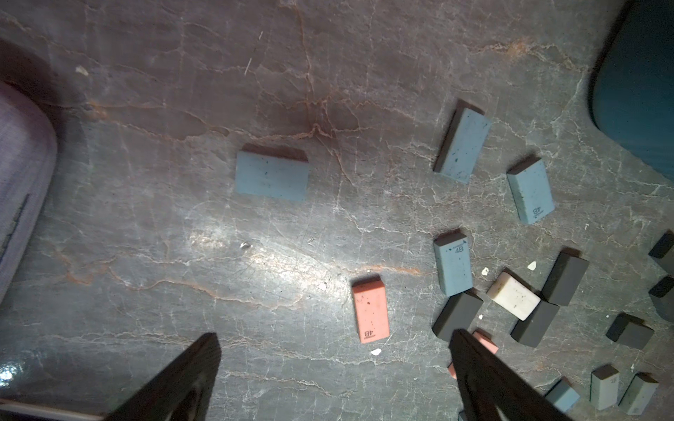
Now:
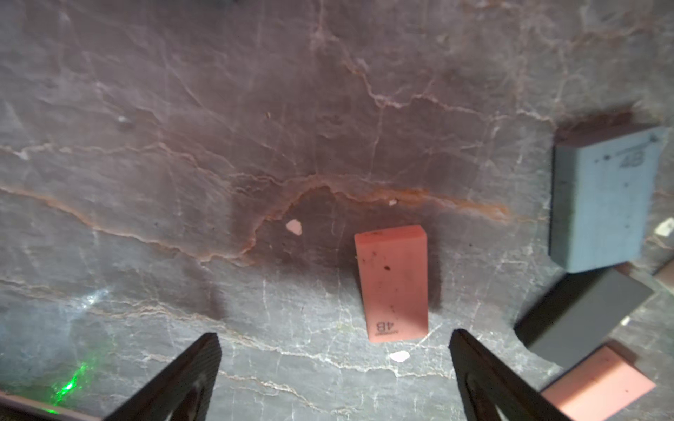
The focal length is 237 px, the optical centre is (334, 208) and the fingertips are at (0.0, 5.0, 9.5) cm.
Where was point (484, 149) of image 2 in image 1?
[405, 246]
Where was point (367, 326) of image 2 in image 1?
[359, 335]
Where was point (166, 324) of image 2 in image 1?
[245, 350]
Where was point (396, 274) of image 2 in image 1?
[372, 305]
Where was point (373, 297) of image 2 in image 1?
[361, 318]
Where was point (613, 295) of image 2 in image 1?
[467, 305]
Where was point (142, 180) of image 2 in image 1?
[248, 270]
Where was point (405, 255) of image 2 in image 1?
[376, 296]
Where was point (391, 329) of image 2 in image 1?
[372, 334]
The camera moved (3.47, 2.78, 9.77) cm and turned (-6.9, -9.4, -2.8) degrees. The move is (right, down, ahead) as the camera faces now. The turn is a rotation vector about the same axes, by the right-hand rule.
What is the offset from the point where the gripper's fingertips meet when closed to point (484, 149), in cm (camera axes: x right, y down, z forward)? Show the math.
Match in image 1: (405, 246)
Lens distortion: small, but non-square pixels can throw off triangulation
Estimated depth: about 8.1 cm
Right of the camera = (x - centre x) * depth / focal length = (484 - 334) * 8.1 / 237 = 5.1 cm
Down from the camera = (y - centre y) * depth / focal length = (149 - 208) * 8.1 / 237 = -2.0 cm
Offset = (right, down, depth) - fingertips = (5.1, -2.0, 8.1) - (0.0, 5.0, 9.5) = (5.1, -7.0, -1.4) cm
If I closed now, would that point be between the fingertips? no
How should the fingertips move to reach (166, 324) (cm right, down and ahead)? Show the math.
Match in image 1: (245, 350)
Lens distortion: small
Without the rotation = (245, 350) rotated by (6.9, 9.4, 2.8) degrees = (286, 305)
Disparity in x = 286 - 166 = 120 px
Pixels from centre = 286 - 334 = -48 px
Depth = (focal length * move right - pixels from centre * move ahead) / disparity = (237 * 3.47 - (-48) * 9.77) / 120 = (822.39 - (-468.96)) / 120 = 1291.35 / 120 = 10.8 cm
Right of the camera: about -7.6 cm
Down from the camera: about 4.9 cm
Offset = (right, down, depth) - fingertips = (-7.6, 4.9, 10.8) - (0.0, 5.0, 9.5) = (-7.6, -0.1, 1.3) cm
If I closed now, would that point be between the fingertips? no
